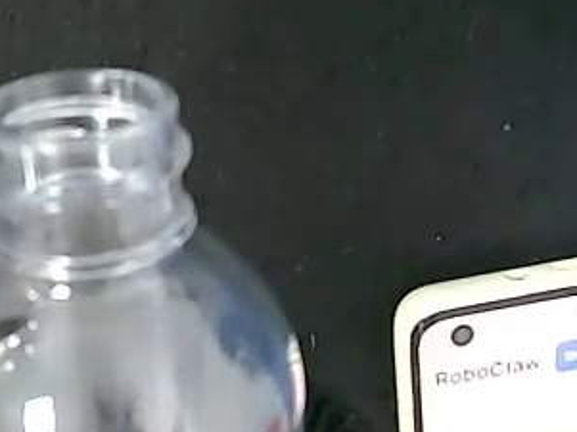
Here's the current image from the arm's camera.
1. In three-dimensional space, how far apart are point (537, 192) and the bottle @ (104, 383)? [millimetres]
122 mm.
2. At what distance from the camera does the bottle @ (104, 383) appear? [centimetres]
10.0 cm.
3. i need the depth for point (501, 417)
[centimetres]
20.2 cm.
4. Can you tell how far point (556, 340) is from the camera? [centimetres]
19.9 cm.
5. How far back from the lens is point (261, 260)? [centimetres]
18.8 cm.
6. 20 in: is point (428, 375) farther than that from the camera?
No.
